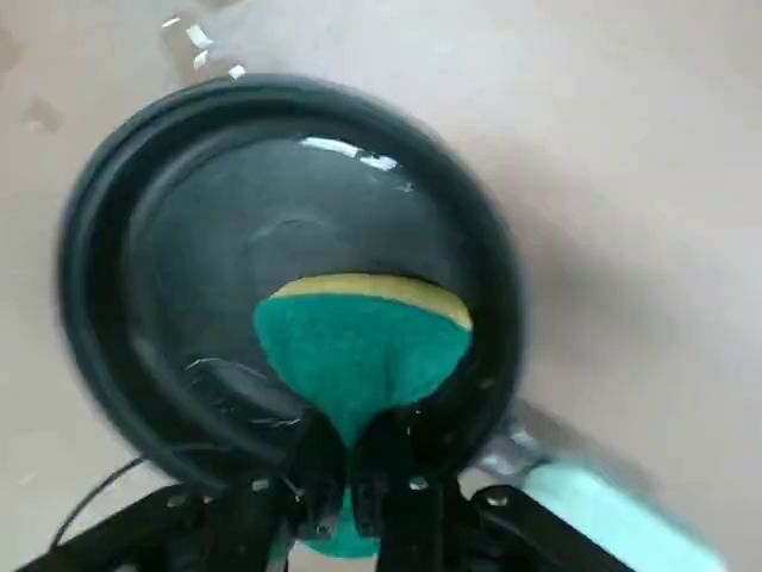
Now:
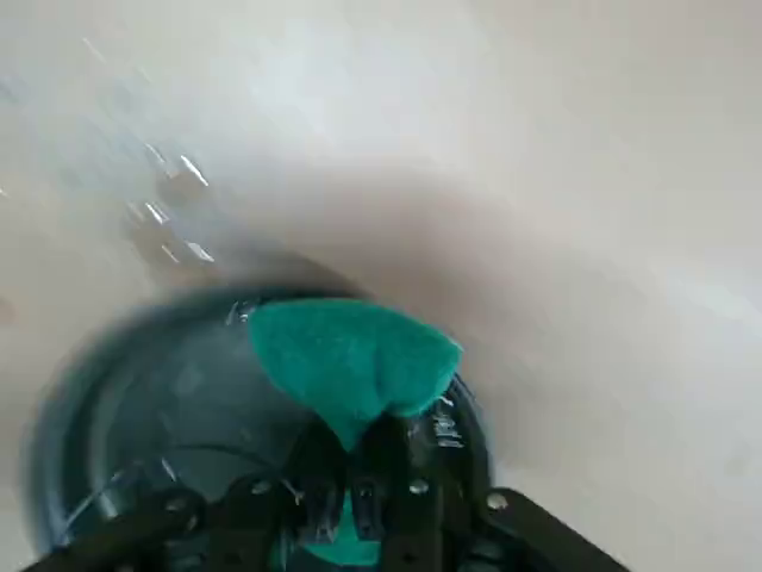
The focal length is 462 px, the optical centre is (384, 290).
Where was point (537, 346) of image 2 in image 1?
[607, 214]
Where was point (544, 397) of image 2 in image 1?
[609, 279]
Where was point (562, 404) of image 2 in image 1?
[630, 290]
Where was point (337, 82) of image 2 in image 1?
out of view
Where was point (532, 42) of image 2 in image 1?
out of view
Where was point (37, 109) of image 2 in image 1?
out of view
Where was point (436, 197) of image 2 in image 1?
[504, 17]
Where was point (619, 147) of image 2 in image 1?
out of view
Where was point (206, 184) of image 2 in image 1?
out of view
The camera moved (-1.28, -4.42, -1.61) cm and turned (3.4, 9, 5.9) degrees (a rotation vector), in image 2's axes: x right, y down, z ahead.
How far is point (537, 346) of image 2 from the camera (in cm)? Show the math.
Match in image 1: (607, 214)
Lens distortion: small
With the camera's turn undone = (607, 214) rotated by (-3.4, -9, -5.9) degrees = (515, 228)
Disparity in y = 228 - 346 = -118 px
Pixels from centre = 228 - 290 = -62 px
Depth = (focal length · move down - pixels from centre · move ahead) / disparity = (462 · (-4.42) - (-62) · (-1.61)) / (-118) = (-2042.04 - 99.82) / (-118) = -2141.86 / (-118) = 18.2 cm
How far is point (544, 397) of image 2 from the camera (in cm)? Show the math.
Match in image 1: (609, 279)
Lens distortion: small
With the camera's turn undone = (609, 279) rotated by (-3.4, -9, -5.9) degrees = (524, 288)
Disparity in y = 288 - 397 = -109 px
Pixels from centre = 288 - 290 = -2 px
Depth = (focal length · move down - pixels from centre · move ahead) / disparity = (462 · (-4.42) - (-2) · (-1.61)) / (-109) = (-2042.04 - 3.22) / (-109) = -2045.26 / (-109) = 18.8 cm
